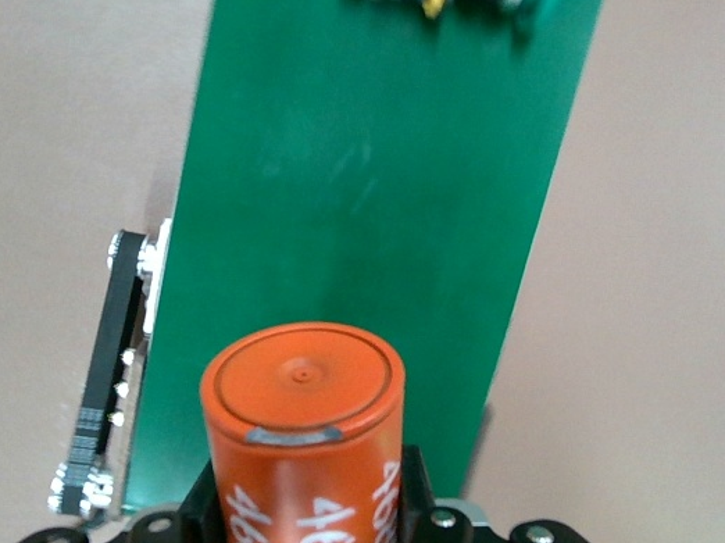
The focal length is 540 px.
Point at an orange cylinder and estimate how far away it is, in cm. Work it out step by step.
Location: (302, 400)
Endpoints: (211, 460), (399, 460)
Size in pixels = 399 − 211 = 188 px
Actual size ≈ 4.2 cm
Distance from the camera = focal length × actual size ÷ size in pixels = 540 × 4.2 ÷ 188 = 12.1 cm
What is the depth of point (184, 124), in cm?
26.8
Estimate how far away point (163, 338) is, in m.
0.219
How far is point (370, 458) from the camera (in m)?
0.114
